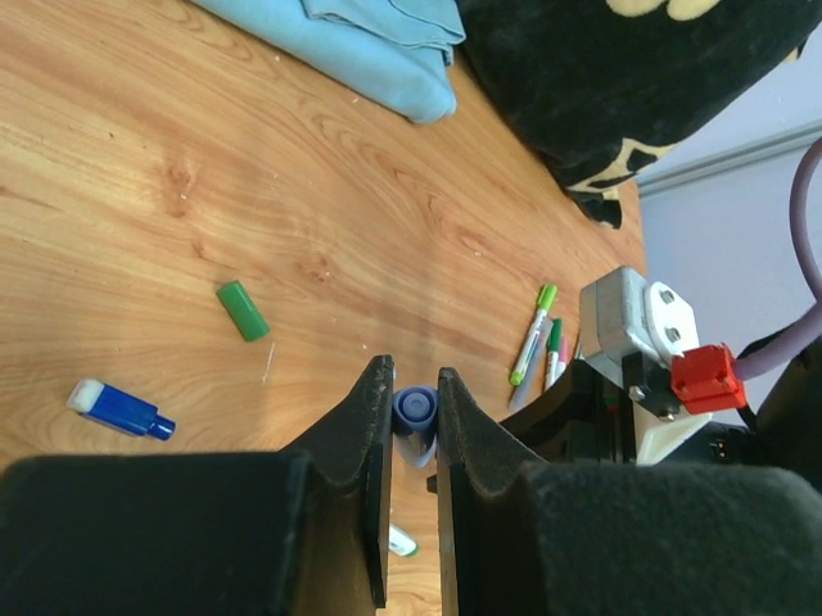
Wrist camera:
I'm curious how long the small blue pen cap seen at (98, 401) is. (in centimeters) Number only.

3.9

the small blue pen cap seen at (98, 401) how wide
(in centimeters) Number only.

1.3

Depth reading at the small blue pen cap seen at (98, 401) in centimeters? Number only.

18.8

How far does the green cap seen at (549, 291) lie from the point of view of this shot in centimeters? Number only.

52.6

